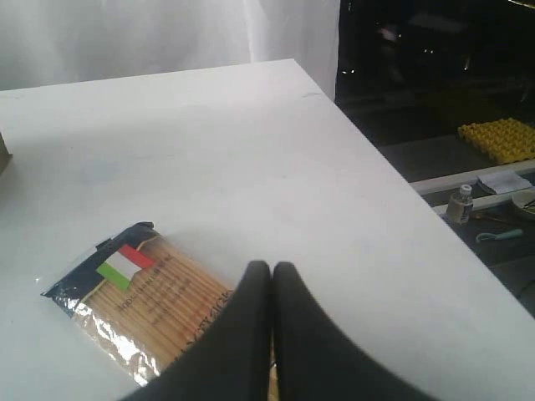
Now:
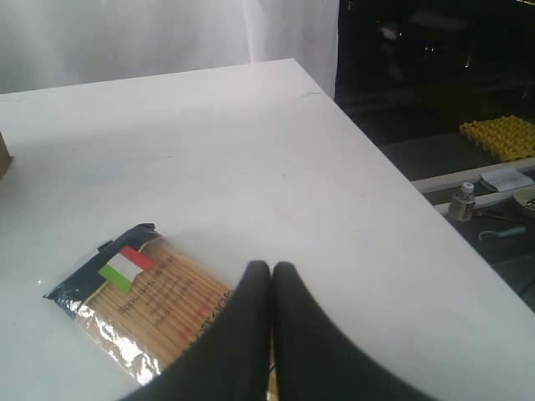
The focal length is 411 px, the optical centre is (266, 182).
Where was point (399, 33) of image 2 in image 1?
[399, 35]
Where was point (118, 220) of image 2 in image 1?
[116, 218]
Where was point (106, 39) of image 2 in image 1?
[106, 37]
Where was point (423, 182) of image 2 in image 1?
[421, 184]
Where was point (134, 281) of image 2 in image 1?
[132, 280]
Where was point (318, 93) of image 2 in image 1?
[318, 94]
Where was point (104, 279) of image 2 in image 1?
[102, 277]
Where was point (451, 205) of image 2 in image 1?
[449, 206]
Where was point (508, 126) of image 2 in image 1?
[507, 129]
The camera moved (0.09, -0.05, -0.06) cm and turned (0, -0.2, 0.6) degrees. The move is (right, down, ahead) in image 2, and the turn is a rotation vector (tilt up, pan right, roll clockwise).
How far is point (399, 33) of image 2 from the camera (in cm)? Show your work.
Match in image 1: (399, 35)
Lens distortion: small
Corrected for the turn = (399, 35) rotated by (0, 0.2, -0.6) degrees = (399, 33)
Parallax in x = 399 - 399 = 0 px, too small to triangulate
Depth by eye: about 173.1 cm
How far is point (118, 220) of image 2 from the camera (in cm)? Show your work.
Match in image 1: (116, 218)
Lens distortion: small
Corrected for the turn = (116, 218) rotated by (0, 0.2, -0.6) degrees = (118, 220)
Parallax in x = 118 - 118 = 0 px, too small to triangulate
Depth by eye: about 40.5 cm
